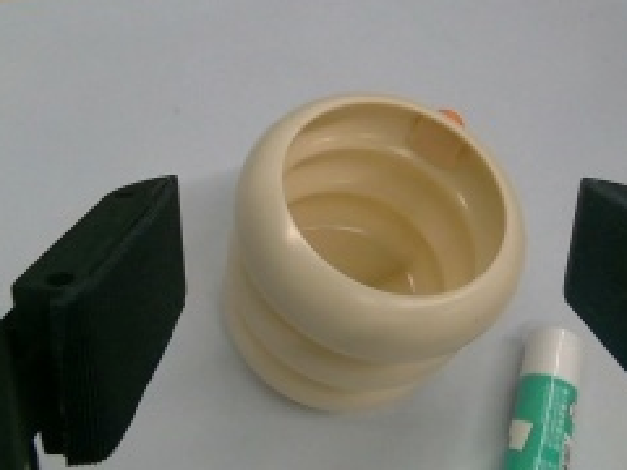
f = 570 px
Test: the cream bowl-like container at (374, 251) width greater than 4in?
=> Yes
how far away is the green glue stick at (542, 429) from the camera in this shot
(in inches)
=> ~9.2in
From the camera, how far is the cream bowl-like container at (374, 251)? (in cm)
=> ~27.1cm
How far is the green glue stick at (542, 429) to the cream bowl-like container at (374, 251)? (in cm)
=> ~10.4cm
